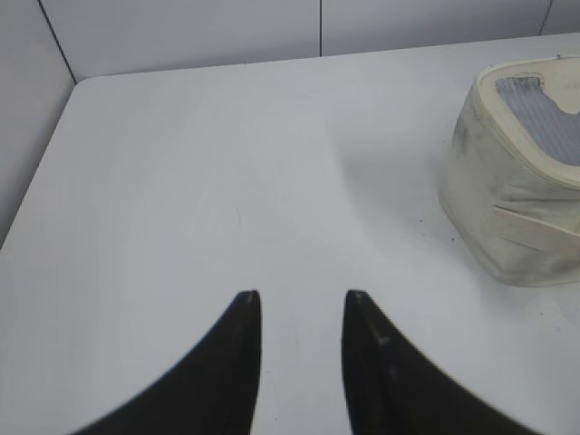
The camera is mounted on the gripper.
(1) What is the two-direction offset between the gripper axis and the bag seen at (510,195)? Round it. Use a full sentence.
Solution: Aligning the claw with the bag seen at (510,195) in the tool frame takes 16 centimetres to the right and 4 centimetres down.
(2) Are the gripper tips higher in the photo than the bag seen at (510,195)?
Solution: No.
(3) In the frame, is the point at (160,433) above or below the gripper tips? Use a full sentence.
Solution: In the frame, the point at (160,433) is below the gripper tips.
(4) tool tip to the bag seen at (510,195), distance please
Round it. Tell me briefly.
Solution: Straight-line range from the fingertips to the bag: 28 centimetres.
